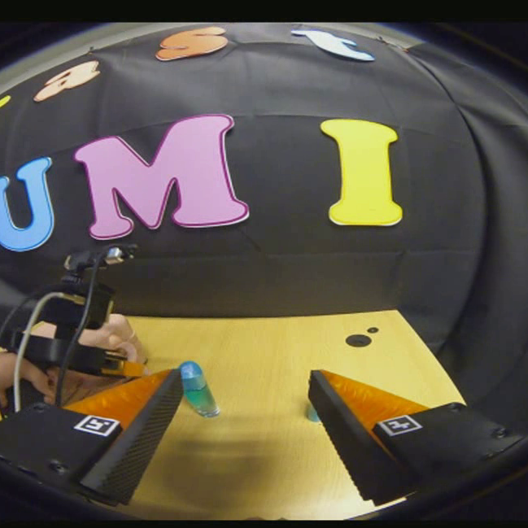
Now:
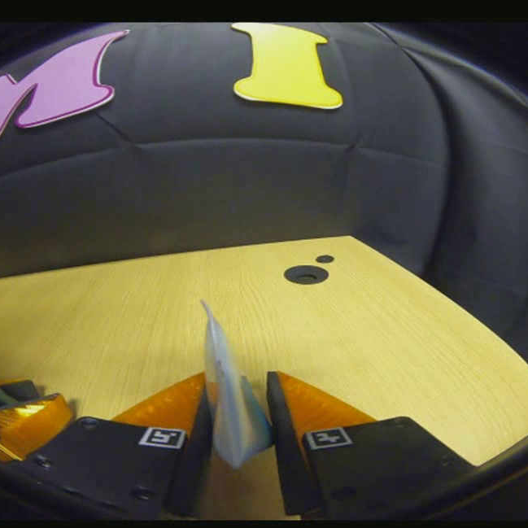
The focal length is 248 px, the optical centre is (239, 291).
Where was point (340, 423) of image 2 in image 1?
on the gripper
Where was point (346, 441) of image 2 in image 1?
on the gripper
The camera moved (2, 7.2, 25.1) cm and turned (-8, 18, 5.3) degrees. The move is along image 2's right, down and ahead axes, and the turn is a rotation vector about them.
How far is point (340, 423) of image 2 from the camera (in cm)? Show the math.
Match in image 1: it moves with the camera, so can't triangulate
Depth by eye ≈ 8.0 cm
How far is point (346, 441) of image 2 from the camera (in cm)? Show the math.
Match in image 1: it moves with the camera, so can't triangulate
Depth by eye ≈ 6.1 cm
